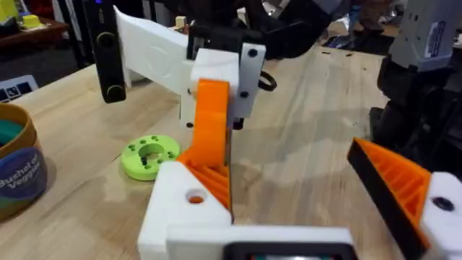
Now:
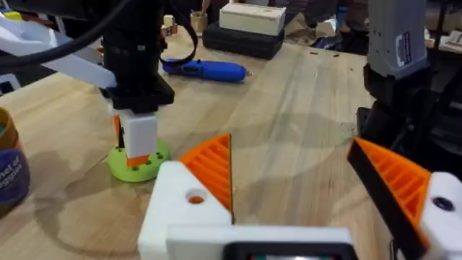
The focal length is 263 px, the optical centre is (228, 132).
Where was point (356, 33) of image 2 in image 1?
[369, 32]
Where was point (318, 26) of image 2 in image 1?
[331, 25]
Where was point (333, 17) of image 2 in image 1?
[346, 16]
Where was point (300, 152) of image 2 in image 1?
[311, 152]
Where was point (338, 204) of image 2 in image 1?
[349, 205]
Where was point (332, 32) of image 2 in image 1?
[345, 31]
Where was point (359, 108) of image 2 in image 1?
[372, 108]
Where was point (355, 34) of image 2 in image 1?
[369, 33]
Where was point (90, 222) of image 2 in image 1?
[104, 218]
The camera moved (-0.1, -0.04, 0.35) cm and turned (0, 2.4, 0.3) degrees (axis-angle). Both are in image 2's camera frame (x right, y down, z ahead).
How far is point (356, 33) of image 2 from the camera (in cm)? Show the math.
Match in image 1: (369, 32)
Lens distortion: small
Without the rotation = (369, 32) rotated by (0, -2.4, -0.3) degrees = (355, 33)
Disparity in x = 355 - 356 = -1 px, too small to triangulate
Estimated depth: about 175.8 cm
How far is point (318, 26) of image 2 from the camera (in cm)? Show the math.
Match in image 1: (331, 25)
Lens distortion: small
Without the rotation = (331, 25) rotated by (0, -2.4, -0.3) degrees = (318, 26)
Disparity in x = 318 - 318 = 0 px, too small to triangulate
Estimated depth: about 160.8 cm
